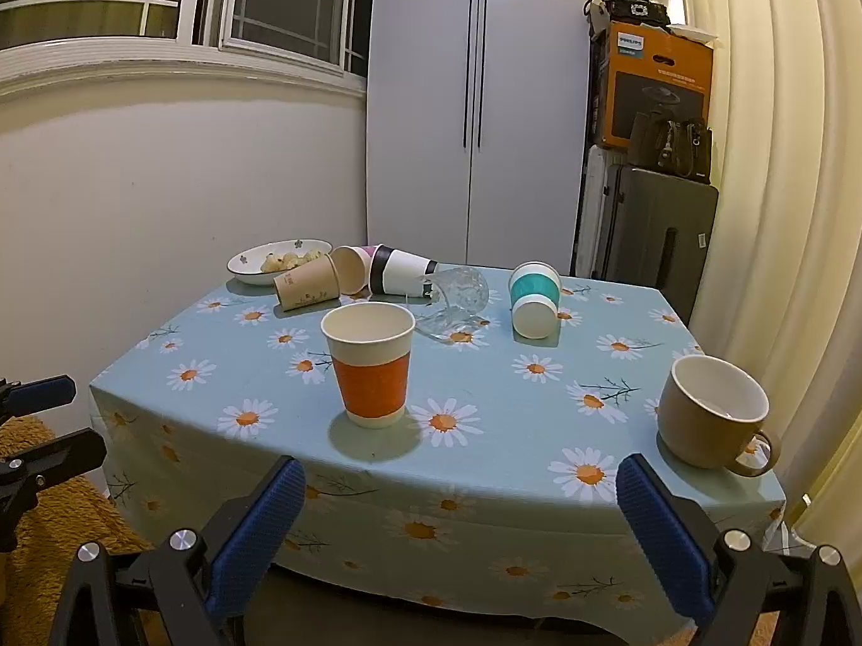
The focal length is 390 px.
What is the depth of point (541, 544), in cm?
28.6
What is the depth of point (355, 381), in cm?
29.8
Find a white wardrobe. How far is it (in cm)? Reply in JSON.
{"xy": [478, 53], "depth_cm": 132.6}
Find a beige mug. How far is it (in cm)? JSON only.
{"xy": [731, 397], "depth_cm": 29.8}
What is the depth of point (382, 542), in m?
0.329
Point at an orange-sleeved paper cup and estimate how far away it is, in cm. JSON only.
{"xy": [376, 360], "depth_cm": 28.5}
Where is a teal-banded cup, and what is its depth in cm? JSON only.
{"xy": [534, 283], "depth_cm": 47.4}
